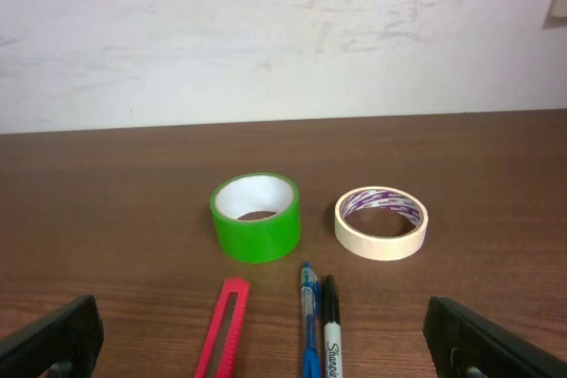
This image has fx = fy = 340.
A card covers exactly one half of the image, right or left. Which half must it be if the white tape roll at (375, 247) is hidden?
A. right B. left
=> A
From the camera's view, a person staring at the white tape roll at (375, 247) hears 'look at the green-edged tape roll at (258, 240)'. Which way do they turn, right or left?
A. right B. left
=> B
